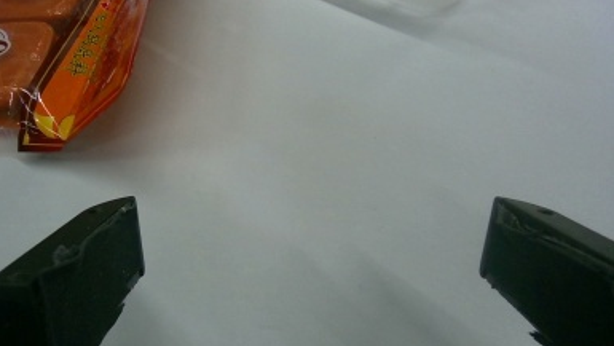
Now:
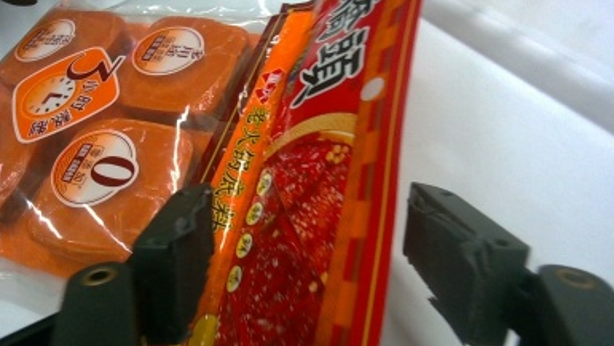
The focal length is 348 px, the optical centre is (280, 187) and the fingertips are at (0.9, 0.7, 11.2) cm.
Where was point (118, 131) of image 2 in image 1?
out of view
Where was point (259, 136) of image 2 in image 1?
[103, 28]
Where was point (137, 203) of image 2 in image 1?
[12, 62]
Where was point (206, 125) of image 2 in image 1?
[61, 23]
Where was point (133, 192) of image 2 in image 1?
[7, 56]
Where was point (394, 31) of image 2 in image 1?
out of view
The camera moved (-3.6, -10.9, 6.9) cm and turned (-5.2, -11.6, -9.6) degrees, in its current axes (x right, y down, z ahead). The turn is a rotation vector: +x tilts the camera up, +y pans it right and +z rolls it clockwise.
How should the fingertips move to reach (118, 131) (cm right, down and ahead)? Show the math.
Same point in image 1: out of view, so can't triangulate
Depth: about 14.4 cm
Right of the camera = (x - centre x) * depth / focal length = (118 - 280) * 14.4 / 348 = -6.7 cm
Down from the camera = (y - centre y) * depth / focal length = (131 - 187) * 14.4 / 348 = -2.3 cm
Offset = (right, down, depth) - fingertips = (-6.7, -2.3, 14.4) - (0.9, 0.7, 11.2) = (-7.6, -3.0, 3.2) cm
Would the fingertips close on that exact spot? no
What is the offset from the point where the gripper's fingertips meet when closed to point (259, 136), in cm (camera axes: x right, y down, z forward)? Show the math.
Same point in image 1: (103, 28)
Lens distortion: small
With the camera's turn undone = (103, 28) rotated by (5.2, 11.6, 9.6) degrees = (208, -20)
Disparity in y = -20 - 136 = -156 px
Pixels from centre = -20 - 187 = -207 px
Depth = (focal length * move down - pixels from centre * move ahead) / disparity = (348 * (-10.9) - (-207) * 6.9) / (-156) = (-3793.2 - (-1428.3)) / (-156) = -2364.9 / (-156) = 15.2 cm
Right of the camera = (x - centre x) * depth / focal length = (259 - 280) * 15.2 / 348 = -0.9 cm
Down from the camera = (y - centre y) * depth / focal length = (136 - 187) * 15.2 / 348 = -2.2 cm
Offset = (right, down, depth) - fingertips = (-0.9, -2.2, 15.2) - (0.9, 0.7, 11.2) = (-1.8, -2.9, 4.0) cm
Would the fingertips close on that exact spot? no
